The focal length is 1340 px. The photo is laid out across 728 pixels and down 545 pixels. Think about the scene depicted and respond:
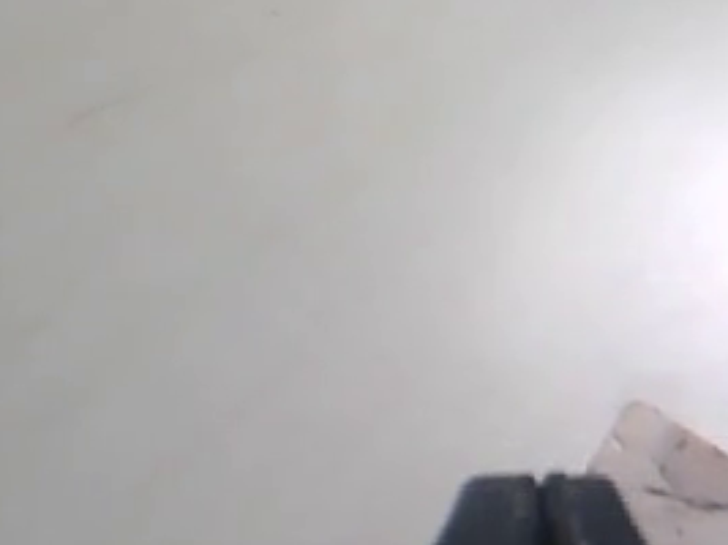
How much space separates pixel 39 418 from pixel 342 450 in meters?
0.10

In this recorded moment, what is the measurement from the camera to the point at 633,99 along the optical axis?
2.205 feet

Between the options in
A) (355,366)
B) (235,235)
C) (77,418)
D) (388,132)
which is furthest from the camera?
(388,132)

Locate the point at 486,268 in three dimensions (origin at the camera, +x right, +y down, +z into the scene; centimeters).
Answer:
(5.0, -0.2, 55.0)

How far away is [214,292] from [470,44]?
0.23 meters

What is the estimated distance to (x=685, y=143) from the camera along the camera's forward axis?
2.152 ft

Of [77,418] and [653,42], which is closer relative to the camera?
[77,418]

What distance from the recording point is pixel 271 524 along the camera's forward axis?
0.44 meters

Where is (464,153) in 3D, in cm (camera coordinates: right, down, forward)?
(4.5, -5.4, 60.2)

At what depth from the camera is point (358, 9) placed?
0.67 meters

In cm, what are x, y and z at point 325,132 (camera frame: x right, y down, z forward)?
(-1.6, -6.1, 58.9)

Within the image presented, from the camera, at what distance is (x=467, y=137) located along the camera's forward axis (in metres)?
0.61

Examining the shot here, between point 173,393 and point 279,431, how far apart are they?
38 millimetres

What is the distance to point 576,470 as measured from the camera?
0.48 meters

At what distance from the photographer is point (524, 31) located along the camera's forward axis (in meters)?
0.69

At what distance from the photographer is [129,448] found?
1.464 ft

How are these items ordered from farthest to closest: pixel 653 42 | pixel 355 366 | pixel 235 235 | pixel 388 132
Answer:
pixel 653 42 → pixel 388 132 → pixel 235 235 → pixel 355 366

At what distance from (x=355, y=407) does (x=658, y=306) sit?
15.4 cm

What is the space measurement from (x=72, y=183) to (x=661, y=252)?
0.818 ft

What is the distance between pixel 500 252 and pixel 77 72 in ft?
0.62

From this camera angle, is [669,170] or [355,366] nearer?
[355,366]

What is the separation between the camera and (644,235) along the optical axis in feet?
1.95
